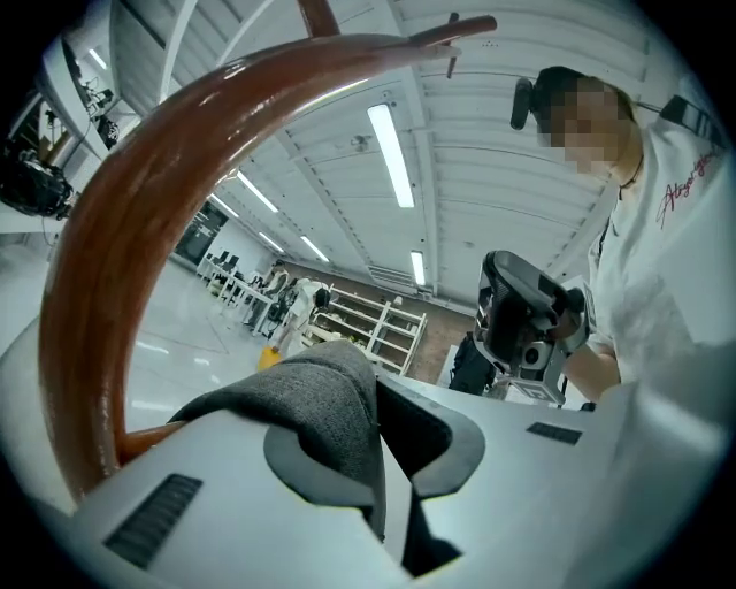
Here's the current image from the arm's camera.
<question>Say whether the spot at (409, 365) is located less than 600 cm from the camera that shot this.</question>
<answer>yes</answer>
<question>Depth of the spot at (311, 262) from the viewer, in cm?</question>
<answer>Depth: 532.4 cm.</answer>
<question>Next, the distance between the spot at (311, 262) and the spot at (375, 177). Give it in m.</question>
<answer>Estimated: 3.718 m.</answer>
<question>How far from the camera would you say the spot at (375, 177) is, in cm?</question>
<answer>That's 221.3 cm.</answer>
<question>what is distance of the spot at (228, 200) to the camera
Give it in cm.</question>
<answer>I'd say 414.3 cm.</answer>
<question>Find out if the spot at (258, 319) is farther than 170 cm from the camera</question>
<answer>yes</answer>
